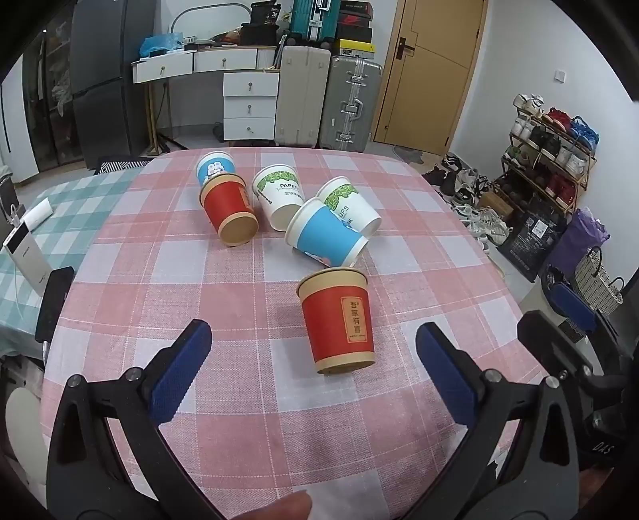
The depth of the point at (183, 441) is 144 mm.
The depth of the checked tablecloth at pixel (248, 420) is 172 mm.
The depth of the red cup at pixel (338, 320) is 195 mm.
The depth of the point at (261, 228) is 351 mm.
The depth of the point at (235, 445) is 153 mm.
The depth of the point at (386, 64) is 1615 mm.
